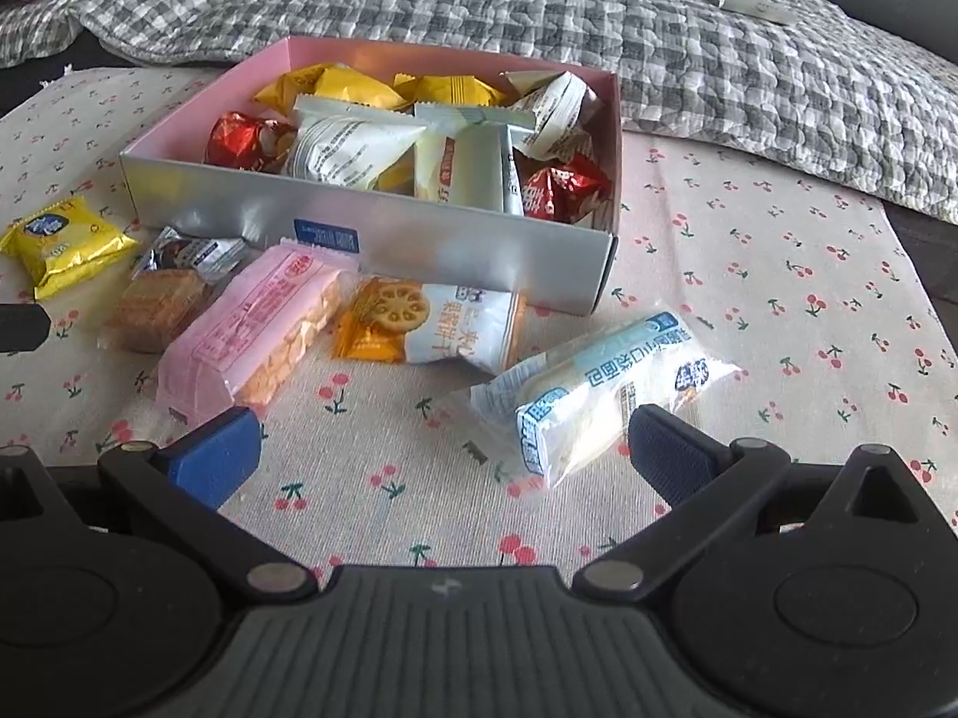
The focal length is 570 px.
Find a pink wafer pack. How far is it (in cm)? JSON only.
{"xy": [254, 340], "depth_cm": 19.3}
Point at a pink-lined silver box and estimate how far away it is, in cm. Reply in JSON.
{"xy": [373, 225], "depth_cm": 24.1}
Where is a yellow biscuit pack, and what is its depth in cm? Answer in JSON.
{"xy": [66, 244], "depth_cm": 24.4}
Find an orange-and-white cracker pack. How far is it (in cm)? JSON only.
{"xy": [430, 324], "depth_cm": 22.0}
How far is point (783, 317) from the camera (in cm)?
24.9
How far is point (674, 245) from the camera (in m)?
0.288
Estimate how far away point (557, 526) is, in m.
0.171
